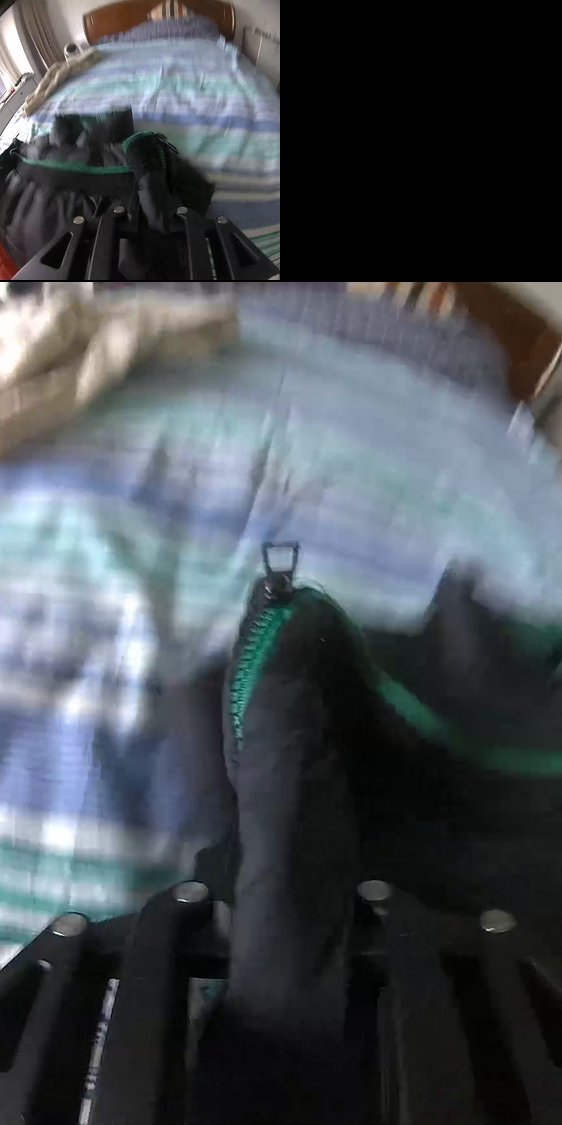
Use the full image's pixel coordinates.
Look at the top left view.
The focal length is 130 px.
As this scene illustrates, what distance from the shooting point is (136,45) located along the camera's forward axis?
83.0cm

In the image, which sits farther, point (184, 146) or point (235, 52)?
point (235, 52)

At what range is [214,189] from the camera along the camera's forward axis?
176 millimetres

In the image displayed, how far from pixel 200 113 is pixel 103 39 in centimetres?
170.8

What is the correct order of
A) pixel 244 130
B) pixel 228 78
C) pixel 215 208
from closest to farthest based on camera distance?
pixel 215 208 → pixel 244 130 → pixel 228 78

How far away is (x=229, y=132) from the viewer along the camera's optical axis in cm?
23.3

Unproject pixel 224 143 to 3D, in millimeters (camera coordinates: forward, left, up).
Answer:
(221, -166, -4)

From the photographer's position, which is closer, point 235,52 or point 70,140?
point 70,140

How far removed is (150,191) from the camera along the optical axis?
0.292ft

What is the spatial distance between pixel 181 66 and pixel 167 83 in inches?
6.90

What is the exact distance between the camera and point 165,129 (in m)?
0.268

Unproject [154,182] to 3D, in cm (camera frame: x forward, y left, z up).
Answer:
(9.6, -1.1, -3.2)

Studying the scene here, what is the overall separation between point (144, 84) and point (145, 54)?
0.382m

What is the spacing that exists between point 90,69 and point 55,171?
66.0 cm

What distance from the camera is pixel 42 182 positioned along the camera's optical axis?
197 mm

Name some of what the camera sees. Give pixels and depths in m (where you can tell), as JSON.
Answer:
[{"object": "black jacket", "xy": [65, 189], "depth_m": 0.194}, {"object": "wooden headboard", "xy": [130, 19]}]

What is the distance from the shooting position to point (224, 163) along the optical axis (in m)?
0.198

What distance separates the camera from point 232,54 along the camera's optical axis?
0.544 metres
